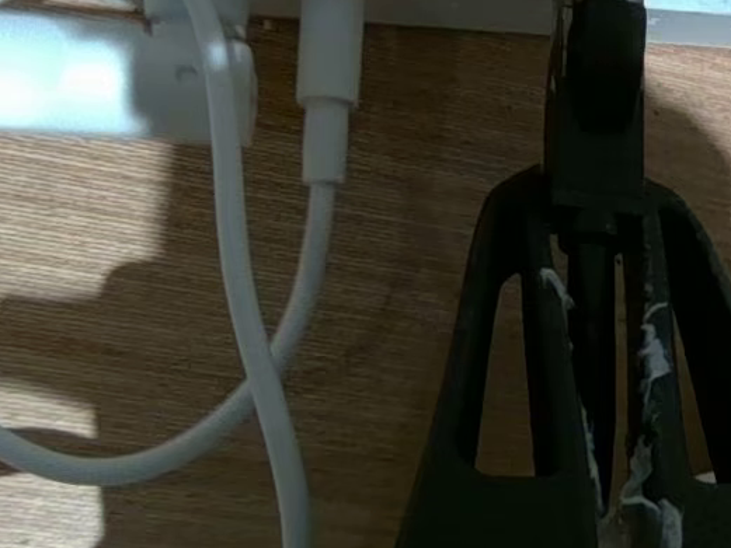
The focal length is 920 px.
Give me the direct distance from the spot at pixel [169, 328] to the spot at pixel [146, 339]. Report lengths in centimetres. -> 0.4 centimetres
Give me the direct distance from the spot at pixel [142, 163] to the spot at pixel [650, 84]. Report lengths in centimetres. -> 8.3 centimetres
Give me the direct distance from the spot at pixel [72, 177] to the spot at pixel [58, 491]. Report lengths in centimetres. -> 4.7 centimetres
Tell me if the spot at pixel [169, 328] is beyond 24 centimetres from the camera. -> no
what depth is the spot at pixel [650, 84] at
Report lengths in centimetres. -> 14.7 centimetres
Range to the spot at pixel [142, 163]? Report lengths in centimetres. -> 14.5 centimetres
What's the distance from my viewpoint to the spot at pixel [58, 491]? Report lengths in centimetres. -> 14.2 centimetres
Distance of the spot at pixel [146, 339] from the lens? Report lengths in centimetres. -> 14.3 centimetres
